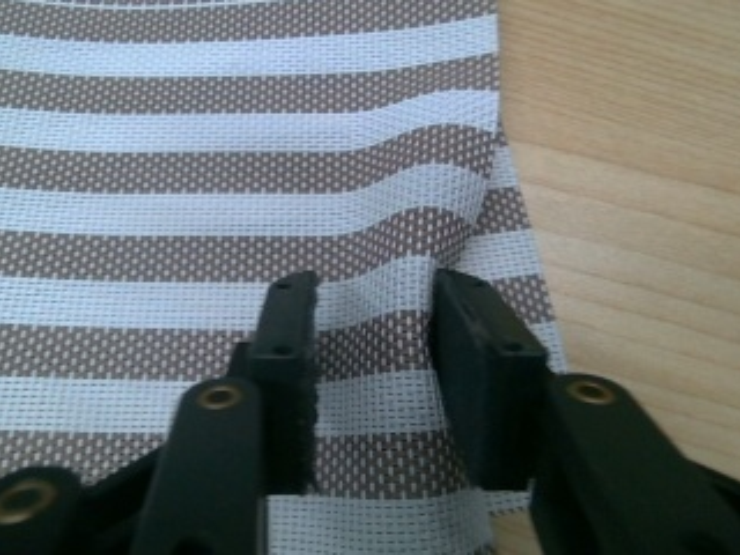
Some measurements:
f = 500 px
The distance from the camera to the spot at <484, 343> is 0.07 metres.
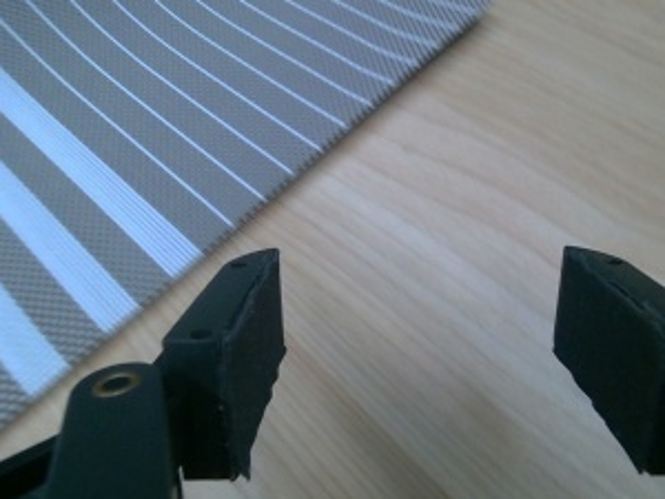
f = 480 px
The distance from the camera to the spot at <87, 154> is 0.18 metres.
